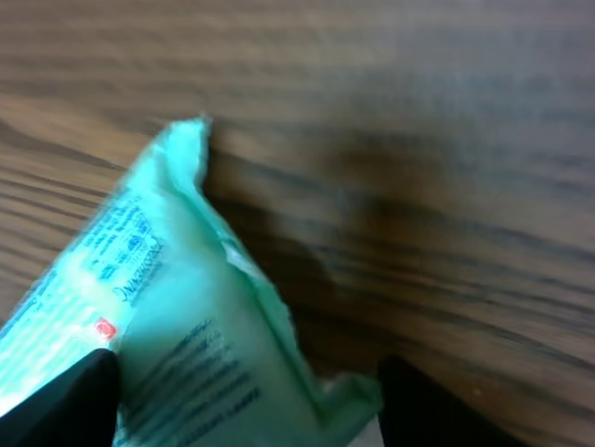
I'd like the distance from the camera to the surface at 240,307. about 8.5 cm
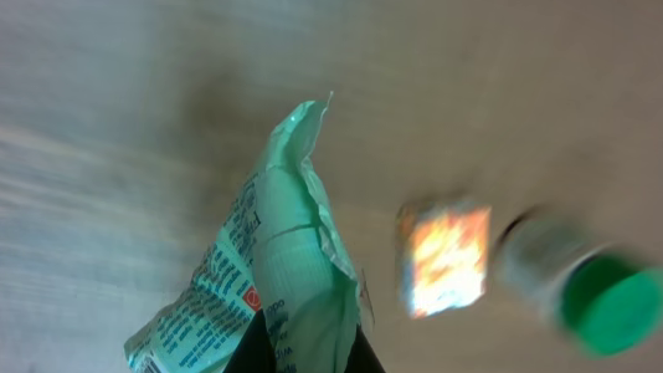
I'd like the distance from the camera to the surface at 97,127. about 21.0 cm
